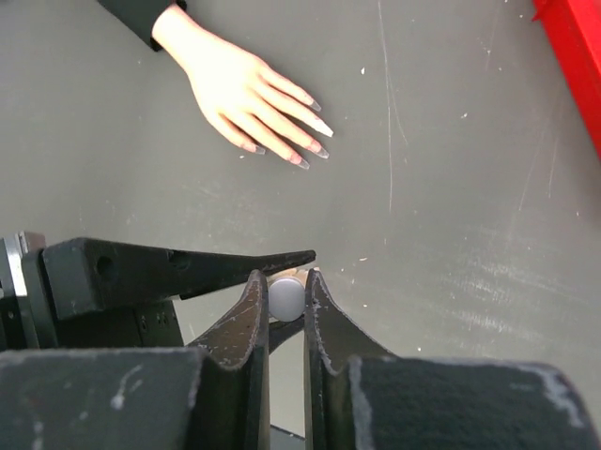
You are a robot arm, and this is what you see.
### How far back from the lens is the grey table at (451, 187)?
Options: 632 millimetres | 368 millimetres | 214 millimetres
368 millimetres

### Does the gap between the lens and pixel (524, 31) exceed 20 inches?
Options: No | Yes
No

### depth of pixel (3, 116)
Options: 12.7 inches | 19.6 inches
19.6 inches

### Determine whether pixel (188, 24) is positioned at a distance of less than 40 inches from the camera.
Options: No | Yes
Yes

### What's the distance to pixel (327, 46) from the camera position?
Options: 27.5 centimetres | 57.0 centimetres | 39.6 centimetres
39.6 centimetres

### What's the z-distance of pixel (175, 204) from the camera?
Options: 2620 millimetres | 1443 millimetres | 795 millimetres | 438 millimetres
438 millimetres

